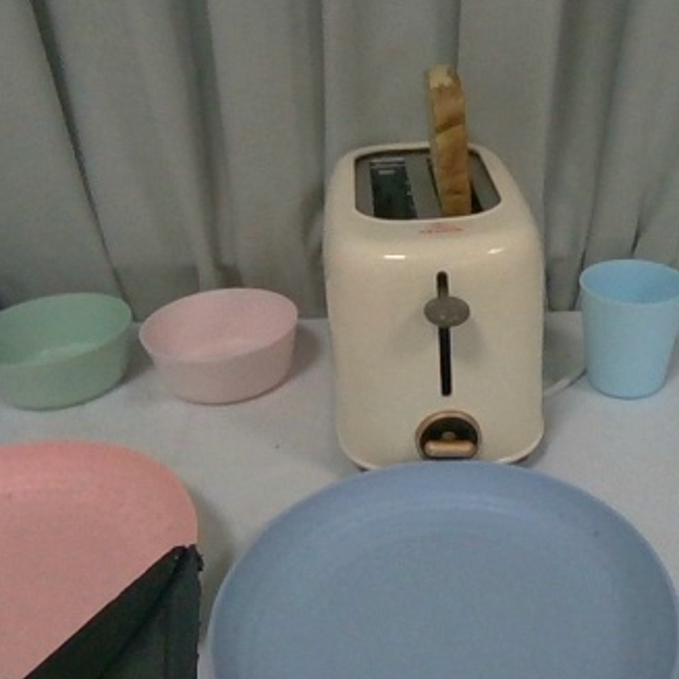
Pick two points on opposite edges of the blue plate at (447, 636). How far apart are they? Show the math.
Physical size: about 22.0 cm
Edge pixels: (210, 644), (677, 644)
Size in pixels = 677 - 210 = 467 px
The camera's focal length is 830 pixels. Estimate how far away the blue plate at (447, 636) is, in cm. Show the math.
Distance = focal length * physical size / size in pixels = 830 * 22.0 / 467 = 39.1 cm
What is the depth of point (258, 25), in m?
0.57
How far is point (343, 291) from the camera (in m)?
0.47
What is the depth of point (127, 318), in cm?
64.6
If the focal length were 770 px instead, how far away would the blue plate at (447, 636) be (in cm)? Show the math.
Distance = focal length * physical size / size in pixels = 770 * 22.0 / 467 = 36.3 cm
